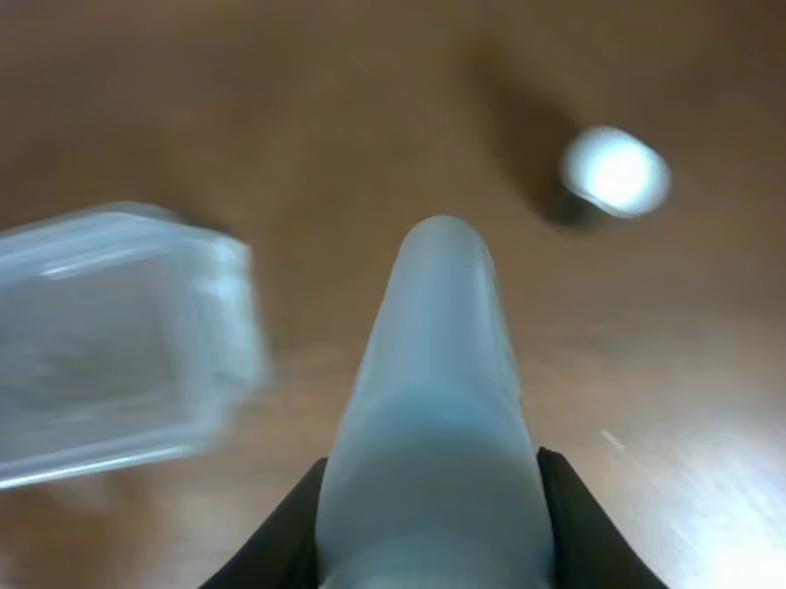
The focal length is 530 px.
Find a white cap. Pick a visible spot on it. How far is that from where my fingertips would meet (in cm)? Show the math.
Where the fingertips would meet: pixel (411, 487), depth ≈ 9.5 cm
White cap: pixel (616, 172), depth ≈ 32.7 cm
Ahead = object depth - fingertip depth = 32.7 - 9.5 = 23.2 cm
Right of the fingertips ≈ 12.6 cm
Down from the fingertips ≈ -10.9 cm
Distance = √(ahead² + right² + down²) = √(23.2² + 12.6² + (-10.9)²) = 28.6 cm
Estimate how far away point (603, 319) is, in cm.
33.9
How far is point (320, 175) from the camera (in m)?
0.36
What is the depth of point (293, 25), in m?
0.35
